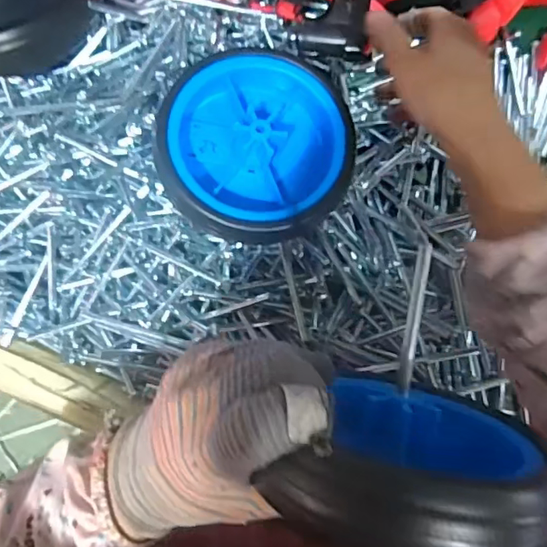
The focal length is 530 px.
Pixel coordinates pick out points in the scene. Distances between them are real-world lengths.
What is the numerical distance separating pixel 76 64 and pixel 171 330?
8.85 inches

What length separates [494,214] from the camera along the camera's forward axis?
32.2 cm

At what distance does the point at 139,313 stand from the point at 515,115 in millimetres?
358

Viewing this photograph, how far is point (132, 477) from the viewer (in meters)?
0.27

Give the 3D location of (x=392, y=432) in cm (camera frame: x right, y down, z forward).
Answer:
(4.9, 6.6, 23.3)

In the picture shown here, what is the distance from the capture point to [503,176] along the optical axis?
31.8cm

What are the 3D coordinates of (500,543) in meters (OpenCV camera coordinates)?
(0.084, 0.099, 0.211)

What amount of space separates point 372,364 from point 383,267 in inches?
2.88

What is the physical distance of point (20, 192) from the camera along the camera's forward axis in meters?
0.40

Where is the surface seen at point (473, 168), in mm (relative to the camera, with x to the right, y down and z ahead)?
(121, -65, 329)

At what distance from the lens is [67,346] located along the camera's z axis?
410 mm

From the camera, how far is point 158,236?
40.1 cm

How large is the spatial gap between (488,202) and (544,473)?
0.16m

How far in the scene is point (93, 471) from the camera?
278 mm

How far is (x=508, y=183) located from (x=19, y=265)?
354mm

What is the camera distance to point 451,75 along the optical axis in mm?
331

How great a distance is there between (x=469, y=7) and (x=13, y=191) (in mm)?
400

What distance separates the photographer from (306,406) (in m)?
0.20
